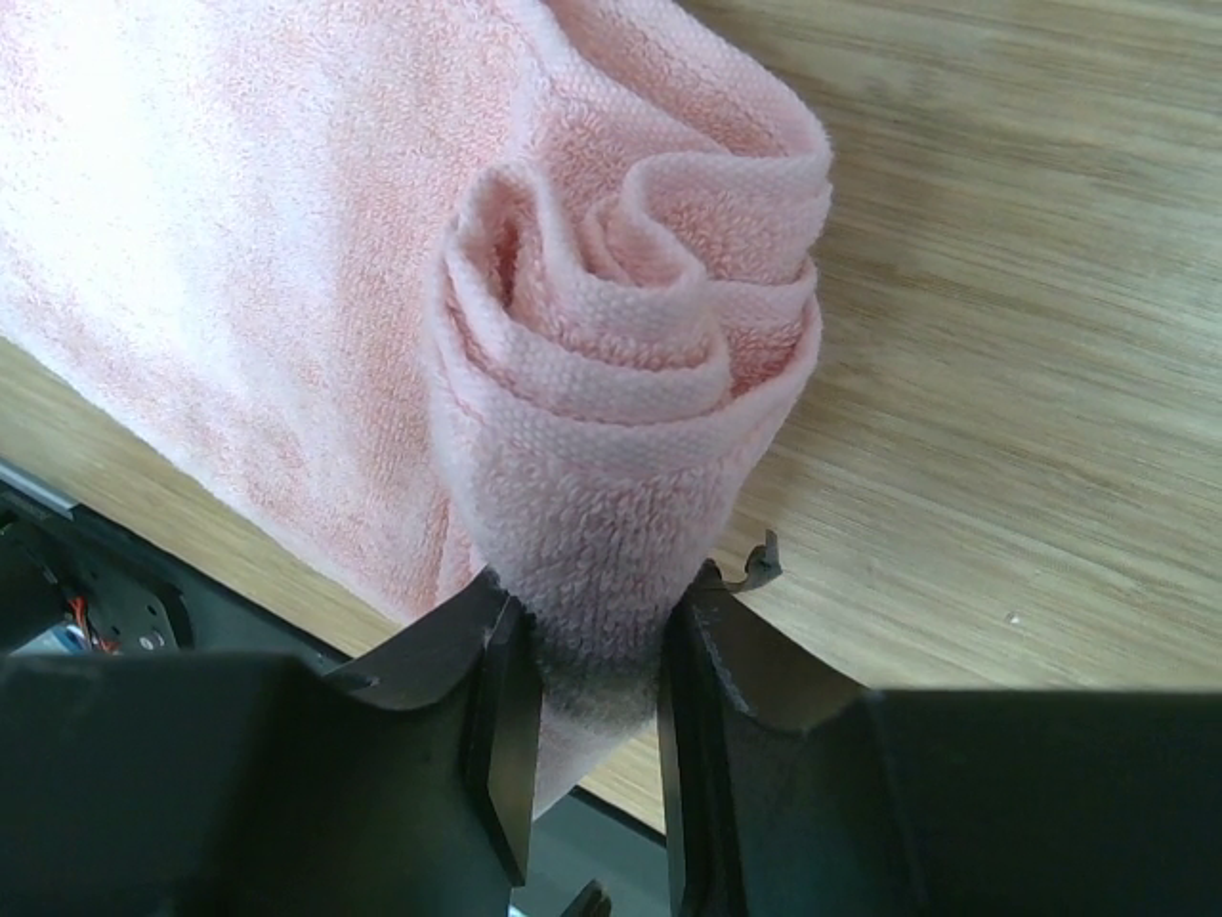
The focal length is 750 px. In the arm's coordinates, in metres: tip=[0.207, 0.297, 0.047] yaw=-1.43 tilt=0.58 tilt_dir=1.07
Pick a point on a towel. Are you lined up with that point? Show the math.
Towel: at (587, 295)
Going straight down, the gripper lands at: (671, 467)
Gap right in the picture ≈ 0.008 m, after correcting for the viewing angle (in raw pixels, the point is left of the landing spot)
Gap up in the picture ≈ 0.059 m
Picture right, in the arm's axes = (cos(yaw), sin(yaw)) = (cos(-1.43), sin(-1.43)) = (0.140, -0.990)
Picture up, in the arm's axes = (-sin(yaw), cos(yaw)) = (0.990, 0.140)
Move = gap right · picture right + gap up · picture up = 0.008 · (0.140, -0.990) + 0.059 · (0.990, 0.140) = (0.060, 0.000) m
New position = tip + move = (0.207, 0.297) + (0.060, 0.000) = (0.267, 0.297) m
Length of the move = √(0.060² + 0.000²) = 0.060 m
Lined up (within 0.02 m)? 0.060 ≥ 0.02, so no
